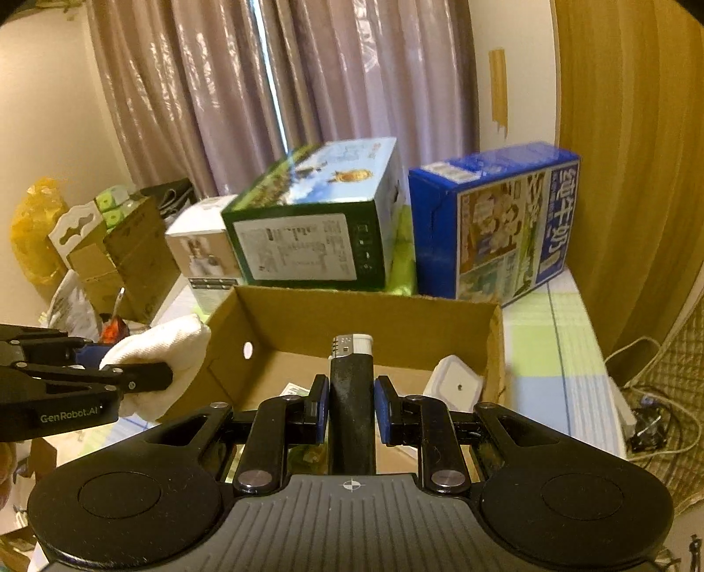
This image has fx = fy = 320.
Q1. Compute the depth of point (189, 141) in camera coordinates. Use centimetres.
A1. 130.8

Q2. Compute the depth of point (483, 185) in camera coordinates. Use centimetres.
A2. 34.1

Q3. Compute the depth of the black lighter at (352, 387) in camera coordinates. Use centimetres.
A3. 13.1

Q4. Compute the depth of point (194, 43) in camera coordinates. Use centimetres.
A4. 100.7

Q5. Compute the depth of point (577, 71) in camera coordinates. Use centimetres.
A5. 33.3

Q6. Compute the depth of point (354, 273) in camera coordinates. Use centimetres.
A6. 41.2

